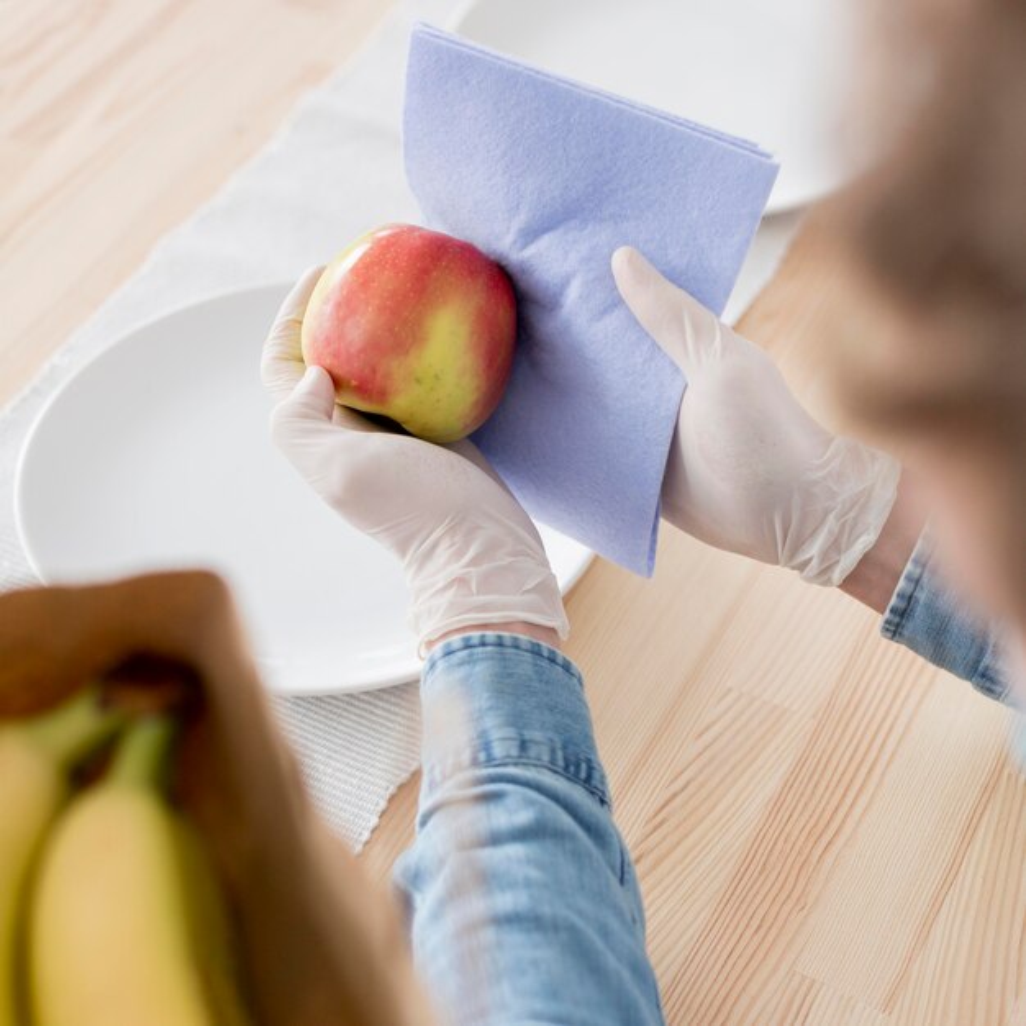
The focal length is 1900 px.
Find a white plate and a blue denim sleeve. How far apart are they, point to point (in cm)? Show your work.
White plate: at (217, 499), depth ≈ 80.4 cm
Blue denim sleeve: at (943, 626), depth ≈ 71.7 cm
Gap across the image ≈ 29.1 cm
Depth gap = 80.4 - 71.7 = 8.7 cm
Total distance = sqrt(gap across the image^2 + depth gap^2) = sqrt(29.1^2 + 8.7^2) = 30.4 cm
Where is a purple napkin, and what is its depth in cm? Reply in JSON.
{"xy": [558, 266], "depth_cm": 69.5}
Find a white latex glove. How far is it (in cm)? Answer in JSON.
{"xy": [412, 497], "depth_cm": 71.6}
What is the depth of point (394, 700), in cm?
74.1
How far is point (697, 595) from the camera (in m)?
0.77
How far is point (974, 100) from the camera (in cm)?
37.8
